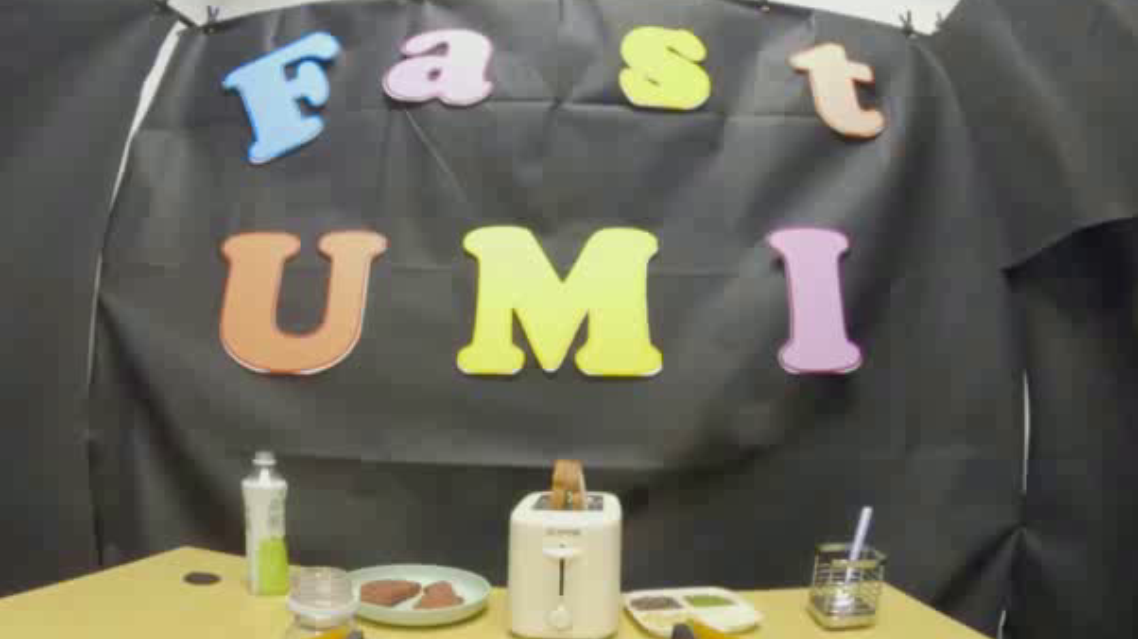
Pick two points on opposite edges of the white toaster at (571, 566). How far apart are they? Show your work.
Physical span ≈ 11.7 cm
Opposite edges: (509, 566), (619, 566)
Apparent span = 619 − 509 = 110 px
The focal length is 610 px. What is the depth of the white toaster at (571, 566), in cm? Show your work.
Depth = focal length × physical span ÷ apparent span = 610 × 11.7 ÷ 110 = 64.9 cm
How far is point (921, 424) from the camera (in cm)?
91.6
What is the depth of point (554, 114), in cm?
101.5
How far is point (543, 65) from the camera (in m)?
1.027
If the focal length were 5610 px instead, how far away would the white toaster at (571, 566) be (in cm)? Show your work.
Depth = focal length × physical span ÷ apparent span = 5610 × 11.7 ÷ 110 = 596.7 cm
